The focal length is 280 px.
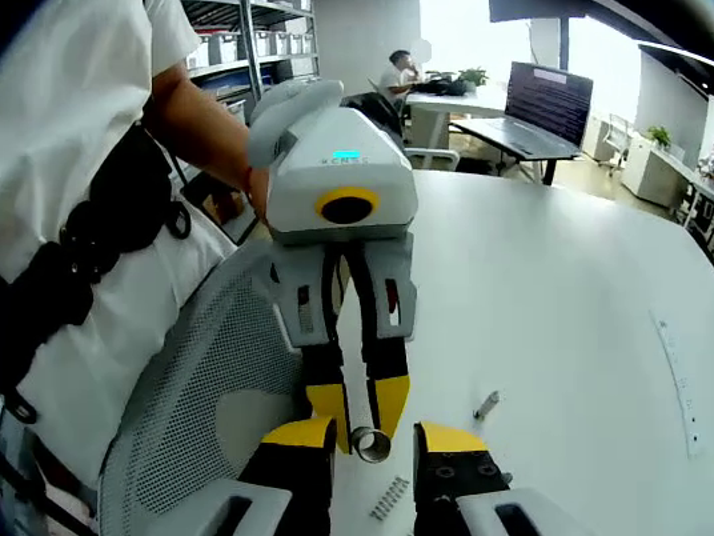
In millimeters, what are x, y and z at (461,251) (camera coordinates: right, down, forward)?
(175, -30, 453)

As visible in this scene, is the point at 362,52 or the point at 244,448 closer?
the point at 244,448

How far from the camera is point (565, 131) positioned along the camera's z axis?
1.922ft

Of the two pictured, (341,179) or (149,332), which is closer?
(341,179)

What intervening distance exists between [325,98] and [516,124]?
3.045 ft

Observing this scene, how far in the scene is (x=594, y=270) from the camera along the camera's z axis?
0.39 meters

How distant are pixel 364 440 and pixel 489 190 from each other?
0.64 m

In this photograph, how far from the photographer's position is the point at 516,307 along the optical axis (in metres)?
0.36

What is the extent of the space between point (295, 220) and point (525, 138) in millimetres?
820

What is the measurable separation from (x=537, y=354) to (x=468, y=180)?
19.19 inches

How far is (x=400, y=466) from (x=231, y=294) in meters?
0.25

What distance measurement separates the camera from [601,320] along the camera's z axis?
1.030ft

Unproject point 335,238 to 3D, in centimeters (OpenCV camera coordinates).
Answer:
(-1.2, -1.7, 15.6)

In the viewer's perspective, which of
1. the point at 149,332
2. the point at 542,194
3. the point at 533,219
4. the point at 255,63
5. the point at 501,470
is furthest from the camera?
the point at 255,63

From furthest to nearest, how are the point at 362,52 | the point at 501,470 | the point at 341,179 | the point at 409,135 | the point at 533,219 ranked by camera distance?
the point at 362,52
the point at 409,135
the point at 533,219
the point at 501,470
the point at 341,179

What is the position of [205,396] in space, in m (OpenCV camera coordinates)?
(-0.149, 0.122, 0.227)

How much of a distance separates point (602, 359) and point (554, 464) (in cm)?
17.5

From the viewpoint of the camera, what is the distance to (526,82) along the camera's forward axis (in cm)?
64.2

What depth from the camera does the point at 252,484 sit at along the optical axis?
55mm

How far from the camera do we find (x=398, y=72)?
8.091 feet

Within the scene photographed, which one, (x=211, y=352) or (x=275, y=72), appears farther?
(x=275, y=72)

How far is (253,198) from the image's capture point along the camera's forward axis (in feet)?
0.65

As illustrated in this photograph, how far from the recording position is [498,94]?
2.37 m
